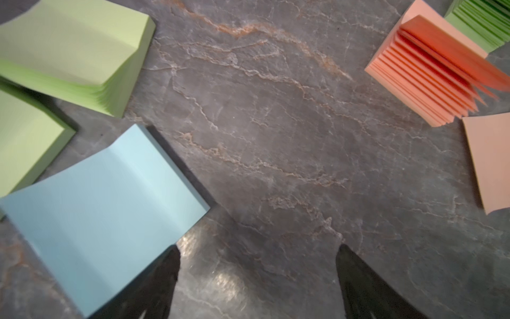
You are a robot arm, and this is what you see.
Question: Robot, how far forward along the tool axis is the thick light blue paper block from your fingertips? In centimeters, please.
Answer: 2.5 cm

Question: Relative to the gripper's current aim, how far over and up or down is the curled light green page at pixel [75, 45]? In centimeters, please.
Answer: left by 12.7 cm; up by 9.6 cm

Question: how far in front of the tool tip is the curled light green page at pixel [75, 45], along the approach
In centimeters, please.
Answer: 7.8 cm

Question: Give the horizontal offset in the image from the fingertips to the thick light blue paper block. In centimeters, please.
Answer: left by 10.6 cm

